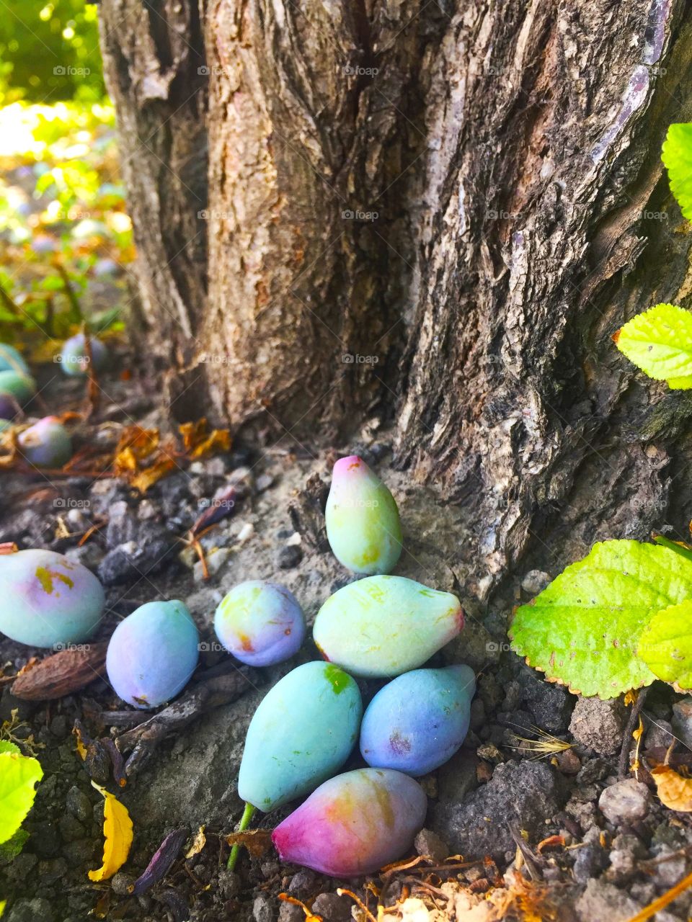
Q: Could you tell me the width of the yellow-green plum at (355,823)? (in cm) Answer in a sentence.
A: The real width of the yellow-green plum at (355,823) is roughly 2.7 cm.
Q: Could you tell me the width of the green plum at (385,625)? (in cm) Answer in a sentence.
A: The real width of the green plum at (385,625) is roughly 2.8 cm.
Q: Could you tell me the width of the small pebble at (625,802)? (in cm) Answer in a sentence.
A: The real width of the small pebble at (625,802) is roughly 1.4 cm.
